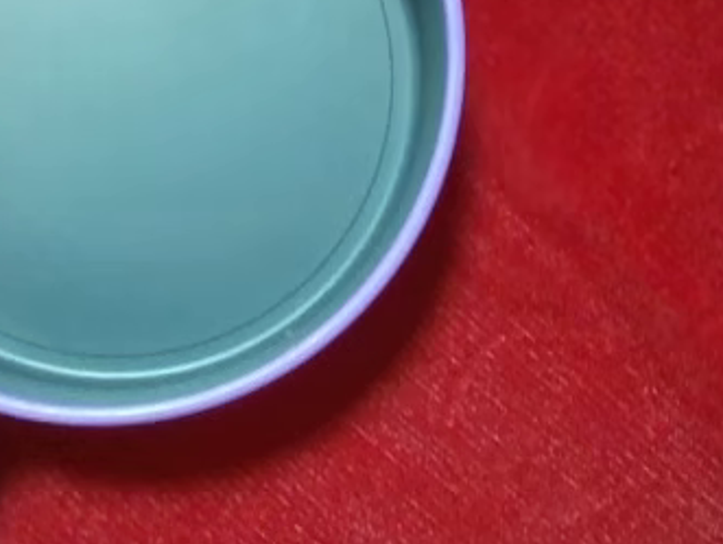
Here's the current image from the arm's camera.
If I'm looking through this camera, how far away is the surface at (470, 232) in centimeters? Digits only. 30.4
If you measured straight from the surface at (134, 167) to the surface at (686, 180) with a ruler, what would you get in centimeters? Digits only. 12.5
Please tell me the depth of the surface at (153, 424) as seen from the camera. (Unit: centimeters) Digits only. 29.9
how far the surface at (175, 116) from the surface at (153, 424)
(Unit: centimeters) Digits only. 6.9
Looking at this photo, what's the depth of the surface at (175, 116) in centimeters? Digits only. 29.0
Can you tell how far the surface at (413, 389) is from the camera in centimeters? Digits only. 30.3
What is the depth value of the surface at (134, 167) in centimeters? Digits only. 28.9
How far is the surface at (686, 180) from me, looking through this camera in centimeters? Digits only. 30.8
